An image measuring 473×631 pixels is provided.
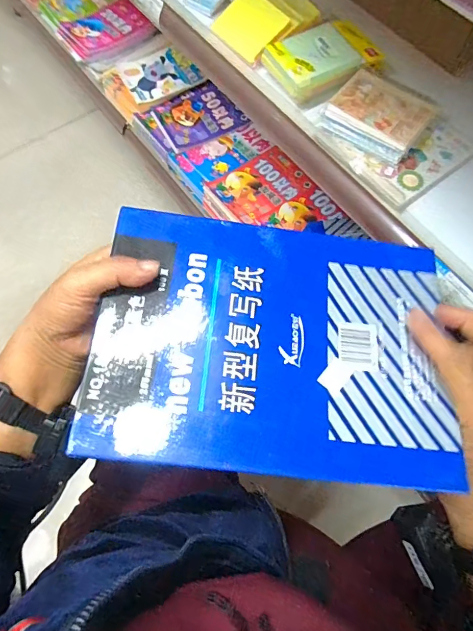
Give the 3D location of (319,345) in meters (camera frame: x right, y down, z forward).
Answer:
(0.060, 0.022, 0.286)

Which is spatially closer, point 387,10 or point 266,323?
point 266,323

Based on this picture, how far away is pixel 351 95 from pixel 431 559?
1.684ft

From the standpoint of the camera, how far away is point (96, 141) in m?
1.204

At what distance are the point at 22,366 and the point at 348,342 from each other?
24.8cm

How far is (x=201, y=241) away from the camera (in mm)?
311

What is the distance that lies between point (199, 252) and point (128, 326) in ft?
0.262

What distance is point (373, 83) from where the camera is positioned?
521 millimetres

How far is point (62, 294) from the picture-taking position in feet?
0.905

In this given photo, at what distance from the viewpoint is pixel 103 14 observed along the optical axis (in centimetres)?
109.2

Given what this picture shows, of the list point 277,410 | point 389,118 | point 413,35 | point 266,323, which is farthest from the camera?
point 413,35

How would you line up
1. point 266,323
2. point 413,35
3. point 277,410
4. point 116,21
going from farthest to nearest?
point 116,21 → point 413,35 → point 266,323 → point 277,410

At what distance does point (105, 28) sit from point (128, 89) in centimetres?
32.0

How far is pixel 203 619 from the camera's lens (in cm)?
19.3

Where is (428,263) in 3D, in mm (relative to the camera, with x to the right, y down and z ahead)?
(157, -42, 321)

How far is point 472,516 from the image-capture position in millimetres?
271

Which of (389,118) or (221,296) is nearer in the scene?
(221,296)

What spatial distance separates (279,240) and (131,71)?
82.4cm

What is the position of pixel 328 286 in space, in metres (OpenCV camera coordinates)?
(0.072, -0.022, 0.306)

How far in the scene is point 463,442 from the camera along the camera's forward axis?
0.257 meters

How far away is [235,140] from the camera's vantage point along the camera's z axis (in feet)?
2.820

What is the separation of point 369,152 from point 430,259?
23.4 cm

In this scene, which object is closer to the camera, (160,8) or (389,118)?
(389,118)
